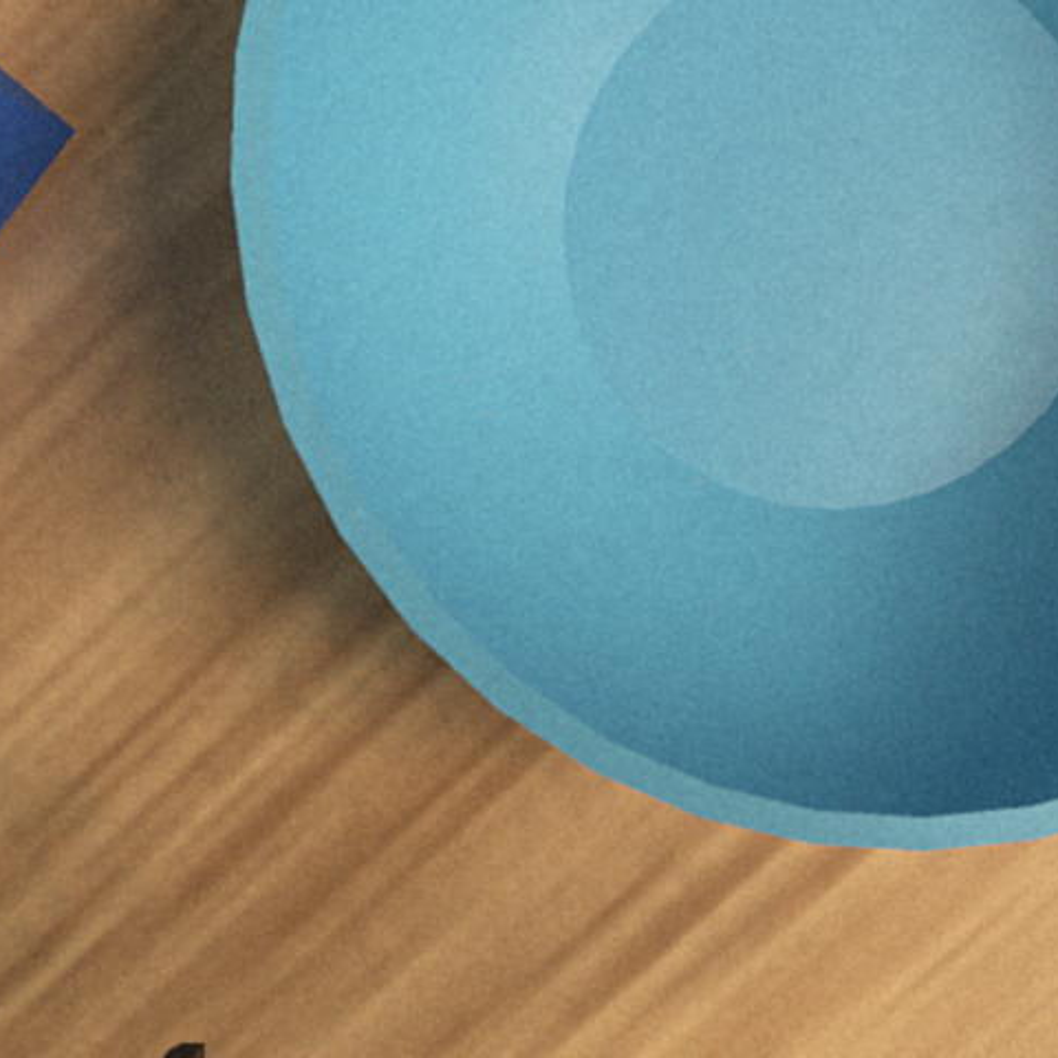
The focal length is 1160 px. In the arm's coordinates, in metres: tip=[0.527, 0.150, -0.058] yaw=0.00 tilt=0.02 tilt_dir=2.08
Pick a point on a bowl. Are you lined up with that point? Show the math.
Bowl: pixel (900, 373)
Going straight down, the gripper lands at: (650, 894)
Offset right in the picture ≈ 0.027 m
Offset up in the picture ≈ 0.062 m
Picture right, in the arm's axes = (cos(yaw), sin(yaw)) = (cos(0.00), sin(0.00)) = (1.000, 0.000)
Picture up, in the arm's axes = (-sin(yaw), cos(yaw)) = (0.000, 1.000)
Move = offset right × picture right + offset up × picture up = 0.027 × (1.000, 0.000) + 0.062 × (0.000, 1.000) = (0.027, 0.062) m
Goal = tip + move = (0.527, 0.150) + (0.027, 0.062) = (0.554, 0.212) m
Distance to move = √(0.027² + 0.062²) = 0.068 m
Lined up (within 0.02 m)? 0.068 ≥ 0.02, so no
